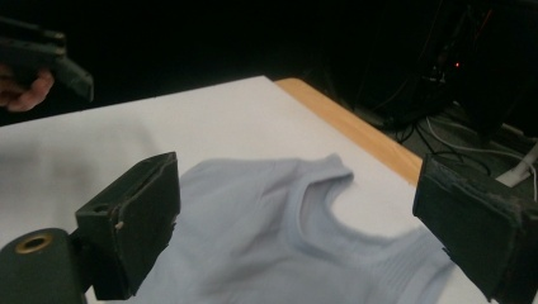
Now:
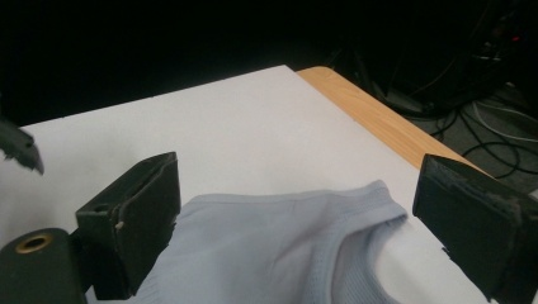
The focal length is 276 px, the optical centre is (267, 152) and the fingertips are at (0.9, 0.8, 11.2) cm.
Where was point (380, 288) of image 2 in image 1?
[342, 225]
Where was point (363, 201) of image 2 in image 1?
[322, 165]
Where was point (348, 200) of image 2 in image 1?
[312, 165]
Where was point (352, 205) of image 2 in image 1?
[314, 167]
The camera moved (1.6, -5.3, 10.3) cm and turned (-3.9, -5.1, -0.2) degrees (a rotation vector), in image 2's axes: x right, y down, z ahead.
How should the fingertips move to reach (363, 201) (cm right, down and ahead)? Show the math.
Same point in image 1: (322, 165)
Lens distortion: small
With the camera's turn undone = (322, 165) rotated by (3.9, 5.1, 0.2) degrees = (348, 147)
Disparity in y = 147 − 201 = -54 px
Pixels from centre = 147 − 152 = -5 px
Depth = (focal length × move down − pixels from centre × move ahead) / disparity = (276 × (-5.3) − (-5) × 10.3) / (-54) = (-1462.8 − (-51.5)) / (-54) = -1411.3 / (-54) = 26.1 cm
Right of the camera = (x − centre x) × depth / focal length = (363 − 267) × 26.1 / 276 = 9.1 cm
Down from the camera = (y − centre y) × depth / focal length = (201 − 152) × 26.1 / 276 = 4.6 cm
From the fingertips = (right, down, depth) − fingertips = (9.1, 4.6, 26.1) − (0.9, 0.8, 11.2) = (8.2, 3.8, 14.9) cm
Would the fingertips close on that exact spot? no
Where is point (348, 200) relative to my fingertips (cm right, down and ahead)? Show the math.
Same point in image 1: (312, 165)
Lens distortion: small
With the camera's turn undone = (312, 165) rotated by (3.9, 5.1, 0.2) degrees = (338, 146)
Disparity in y = 146 − 200 = -54 px
Pixels from centre = 146 − 152 = -6 px
Depth = (focal length × move down − pixels from centre × move ahead) / disparity = (276 × (-5.3) − (-6) × 10.3) / (-54) = (-1462.8 − (-61.8)) / (-54) = -1401 / (-54) = 25.9 cm
Right of the camera = (x − centre x) × depth / focal length = (348 − 267) × 25.9 / 276 = 7.6 cm
Down from the camera = (y − centre y) × depth / focal length = (200 − 152) × 25.9 / 276 = 4.5 cm
From the fingertips = (right, down, depth) − fingertips = (7.6, 4.5, 25.9) − (0.9, 0.8, 11.2) = (6.7, 3.7, 14.7) cm
Would the fingertips close on that exact spot? no
